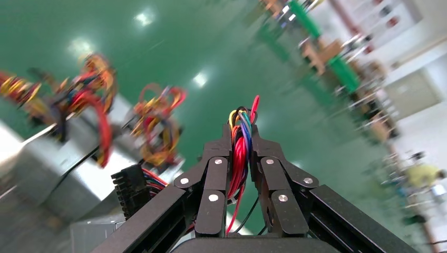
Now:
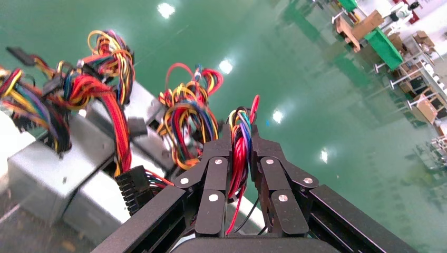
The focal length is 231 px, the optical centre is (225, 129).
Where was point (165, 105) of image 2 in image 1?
[138, 114]
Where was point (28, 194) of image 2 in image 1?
[27, 176]
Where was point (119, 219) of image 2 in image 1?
[100, 194]
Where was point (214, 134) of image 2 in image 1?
[175, 137]
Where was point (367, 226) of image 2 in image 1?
on the gripper
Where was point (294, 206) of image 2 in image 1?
on the gripper
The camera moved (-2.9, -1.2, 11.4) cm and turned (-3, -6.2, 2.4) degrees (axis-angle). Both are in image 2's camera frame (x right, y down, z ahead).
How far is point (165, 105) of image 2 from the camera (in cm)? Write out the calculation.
In image 1: (138, 114)
Lens distortion: small
With the camera's turn undone = (138, 114) rotated by (3, 6.2, -2.4) degrees = (164, 106)
Shift in x = 164 - 165 = -1 px, too small to triangulate
Depth by eye ≈ 33.0 cm
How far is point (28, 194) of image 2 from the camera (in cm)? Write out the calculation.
In image 1: (27, 176)
Lens distortion: small
With the camera's turn undone = (27, 176) rotated by (3, 6.2, -2.4) degrees = (70, 167)
Shift in x = 70 - 28 = 42 px
Pixels from centre = 70 - 225 = -155 px
Depth = (focal length · move right - pixels from centre · move ahead) / shift = (231 · (-2.9) - (-155) · 11.4) / 42 = (-669.9 - (-1767)) / 42 = 1097.1 / 42 = 26.1 cm
